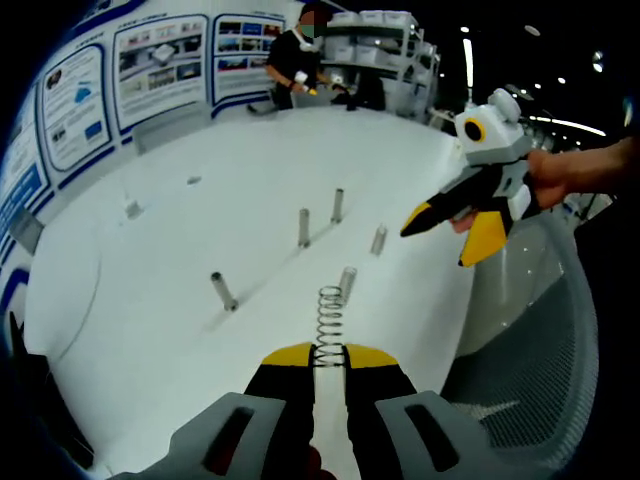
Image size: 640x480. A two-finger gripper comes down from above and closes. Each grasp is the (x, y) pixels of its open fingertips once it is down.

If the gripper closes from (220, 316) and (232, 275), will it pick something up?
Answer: Yes

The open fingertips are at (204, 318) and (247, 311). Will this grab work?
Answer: No

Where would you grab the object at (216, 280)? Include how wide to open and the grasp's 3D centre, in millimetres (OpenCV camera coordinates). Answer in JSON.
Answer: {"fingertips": [[204, 296], [246, 292]], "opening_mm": 48, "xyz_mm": [-102, 52, 200]}

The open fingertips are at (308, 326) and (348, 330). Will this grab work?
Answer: Yes

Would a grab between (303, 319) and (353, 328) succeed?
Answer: Yes

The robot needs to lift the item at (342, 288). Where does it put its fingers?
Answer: [[332, 274], [332, 343]]

